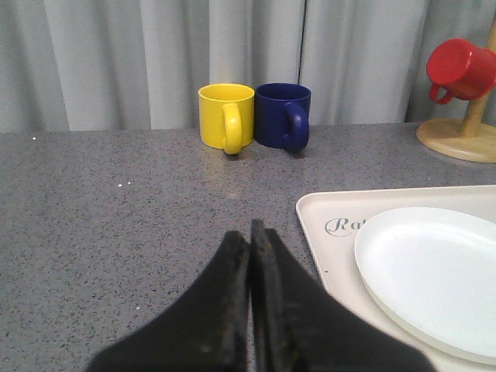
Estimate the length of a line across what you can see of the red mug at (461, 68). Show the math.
Actual size ~ 8.7 cm
Opposite edges: (458, 38), (465, 99)
Size in the image = sqrt((465 - 458)**2 + (99 - 38)**2) = 61 px
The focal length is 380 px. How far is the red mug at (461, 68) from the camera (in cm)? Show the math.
Distance from the camera = focal length * actual size / size in the image = 380 * 8.7 / 61 = 54.2 cm
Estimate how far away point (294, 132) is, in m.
0.55
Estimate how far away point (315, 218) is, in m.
0.44
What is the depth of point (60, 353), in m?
0.29
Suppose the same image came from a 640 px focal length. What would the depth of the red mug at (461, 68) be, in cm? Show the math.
Distance from the camera = focal length * actual size / size in the image = 640 * 8.7 / 61 = 91.3 cm
